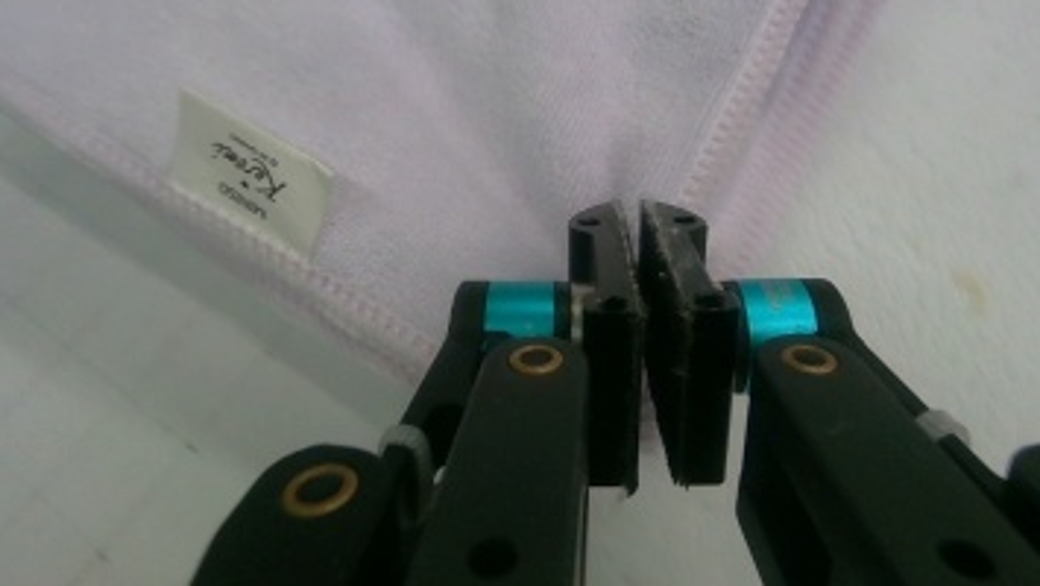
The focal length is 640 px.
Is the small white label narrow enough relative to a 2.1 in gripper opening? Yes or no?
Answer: Yes.
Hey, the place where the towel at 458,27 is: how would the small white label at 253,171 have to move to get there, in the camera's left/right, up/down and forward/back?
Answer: Right by 1.8 in / up by 1.6 in / forward by 0.8 in.
